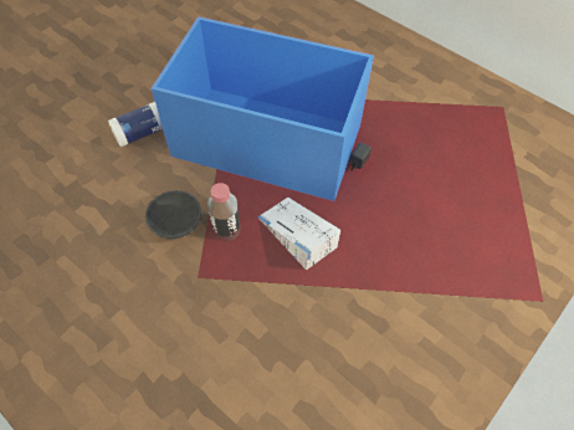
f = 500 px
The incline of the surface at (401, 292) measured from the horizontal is 1 deg.
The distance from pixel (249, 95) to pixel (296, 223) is 342mm.
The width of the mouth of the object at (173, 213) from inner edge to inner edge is 93mm.
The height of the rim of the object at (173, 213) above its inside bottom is 29mm.
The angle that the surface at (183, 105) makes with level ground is 90 deg.
